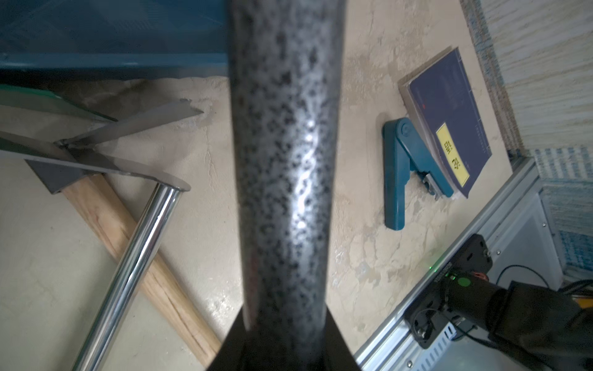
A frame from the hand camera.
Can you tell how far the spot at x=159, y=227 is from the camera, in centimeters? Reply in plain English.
In camera coordinates, the spot at x=159, y=227 has a depth of 17.0 cm.

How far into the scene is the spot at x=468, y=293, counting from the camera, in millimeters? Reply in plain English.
The spot at x=468, y=293 sits 305 mm from the camera.

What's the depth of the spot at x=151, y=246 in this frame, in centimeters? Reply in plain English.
The z-distance from the camera to the spot at x=151, y=246 is 17.1 cm.

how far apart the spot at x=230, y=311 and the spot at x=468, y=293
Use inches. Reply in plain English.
The real-world distance between the spot at x=230, y=311 and the spot at x=468, y=293 is approximately 13.4 in.

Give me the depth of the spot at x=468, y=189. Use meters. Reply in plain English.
Along the camera's viewing axis, the spot at x=468, y=189 is 0.325 m out.

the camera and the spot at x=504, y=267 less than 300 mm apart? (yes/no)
No.

